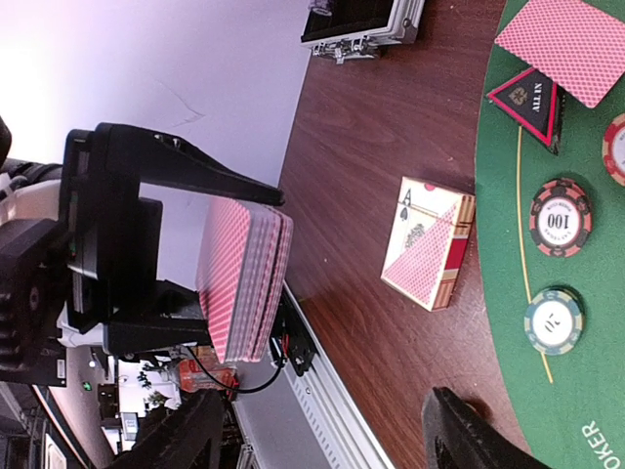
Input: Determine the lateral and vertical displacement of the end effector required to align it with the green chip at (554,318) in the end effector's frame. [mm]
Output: 138mm to the right and 22mm down.
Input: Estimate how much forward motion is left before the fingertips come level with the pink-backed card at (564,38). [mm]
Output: About 111mm.
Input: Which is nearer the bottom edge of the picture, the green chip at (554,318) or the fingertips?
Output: The fingertips.
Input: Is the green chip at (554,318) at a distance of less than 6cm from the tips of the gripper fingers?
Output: No.
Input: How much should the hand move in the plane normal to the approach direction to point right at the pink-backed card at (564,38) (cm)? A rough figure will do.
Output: 15cm to the right and 14cm up.
